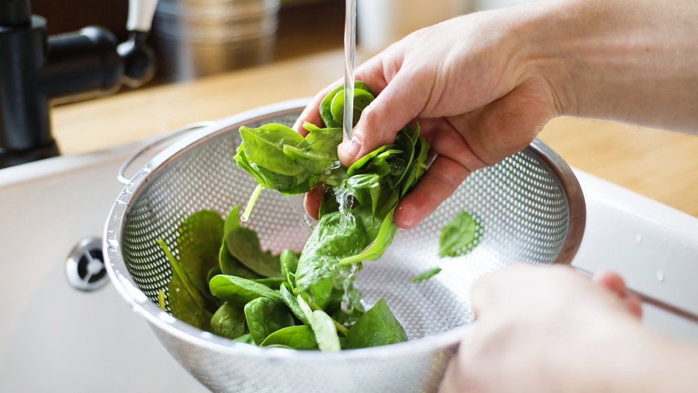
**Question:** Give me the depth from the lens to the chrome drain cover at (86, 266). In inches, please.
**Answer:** Roughly 25.6 in from the viewpoint.

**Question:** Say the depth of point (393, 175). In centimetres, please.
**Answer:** 55.6 cm or so.

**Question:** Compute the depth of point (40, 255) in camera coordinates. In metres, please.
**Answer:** I'd say 0.637 m.

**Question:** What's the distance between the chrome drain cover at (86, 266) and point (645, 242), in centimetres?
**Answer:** Straight line: 33.6 cm.

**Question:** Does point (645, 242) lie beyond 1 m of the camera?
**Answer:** no

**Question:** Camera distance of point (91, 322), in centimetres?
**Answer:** The camera is 64.8 cm from point (91, 322).

